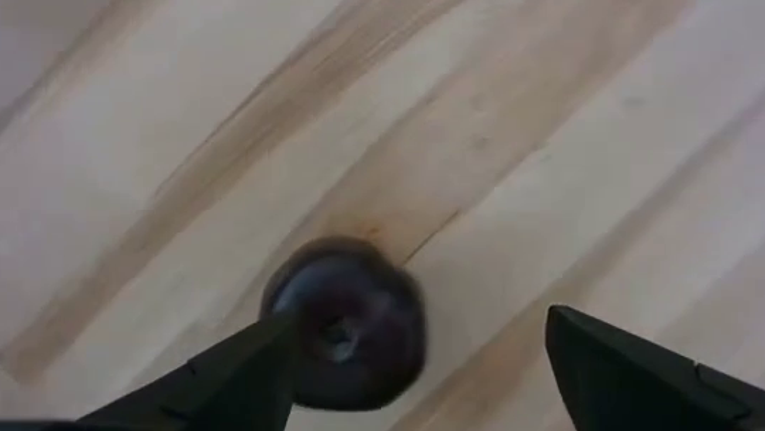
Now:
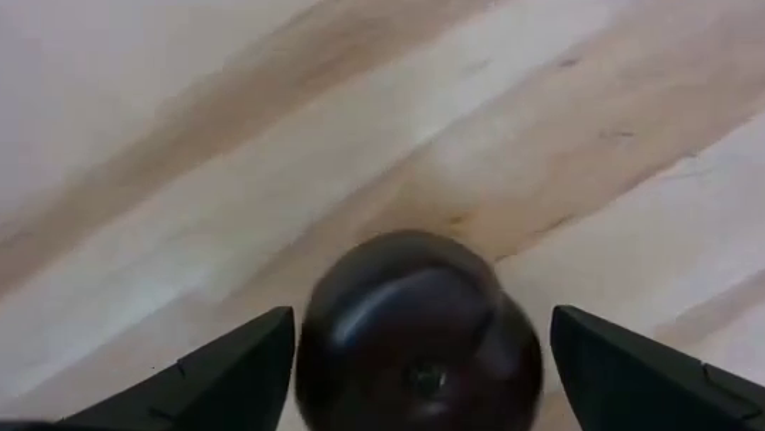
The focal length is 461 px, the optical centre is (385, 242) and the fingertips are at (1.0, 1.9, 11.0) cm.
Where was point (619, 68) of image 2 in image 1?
[472, 94]
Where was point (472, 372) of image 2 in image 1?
[366, 325]
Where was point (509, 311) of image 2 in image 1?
[395, 282]
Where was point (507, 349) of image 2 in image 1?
[391, 306]
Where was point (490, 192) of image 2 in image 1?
[396, 203]
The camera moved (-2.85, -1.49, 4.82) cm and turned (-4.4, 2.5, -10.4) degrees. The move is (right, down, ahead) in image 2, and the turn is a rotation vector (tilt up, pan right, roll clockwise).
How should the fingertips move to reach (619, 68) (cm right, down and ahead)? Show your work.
In image 1: (472, 94)
Lens distortion: small
With the camera's turn undone = (472, 94) rotated by (4.4, -2.5, 10.4) degrees = (482, 72)
Disparity in x = 482 - 619 = -137 px
Pixels from centre = 482 - 385 = 97 px
Depth = (focal length * move right - pixels from centre * move ahead) / disparity = (461 * (-2.85) - 97 * 4.82) / (-137) = (-1313.85 - 467.54) / (-137) = -1781.39 / (-137) = 13.0 cm
Right of the camera = (x - centre x) * depth / focal length = (619 - 385) * 13.0 / 461 = 6.6 cm
Down from the camera = (y - centre y) * depth / focal length = (68 - 242) * 13.0 / 461 = -4.9 cm
Offset = (right, down, depth) - fingertips = (6.6, -4.9, 13.0) - (1.0, 1.9, 11.0) = (5.6, -6.8, 2.0) cm
Between the fingers? no
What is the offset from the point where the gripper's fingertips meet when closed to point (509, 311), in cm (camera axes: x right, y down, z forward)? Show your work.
In image 1: (395, 282)
Lens distortion: small
With the camera's turn undone = (395, 282) rotated by (4.4, -2.5, 10.4) degrees = (371, 246)
Disparity in x = 371 - 509 = -138 px
Pixels from centre = 371 - 385 = -14 px
Depth = (focal length * move right - pixels from centre * move ahead) / disparity = (461 * (-2.85) - (-14) * 4.82) / (-138) = (-1313.85 - (-67.48)) / (-138) = -1246.37 / (-138) = 9.0 cm
Right of the camera = (x - centre x) * depth / focal length = (509 - 385) * 9.0 / 461 = 2.4 cm
Down from the camera = (y - centre y) * depth / focal length = (311 - 242) * 9.0 / 461 = 1.3 cm
Offset = (right, down, depth) - fingertips = (2.4, 1.3, 9.0) - (1.0, 1.9, 11.0) = (1.4, -0.6, -2.0) cm
Between the fingers? maybe
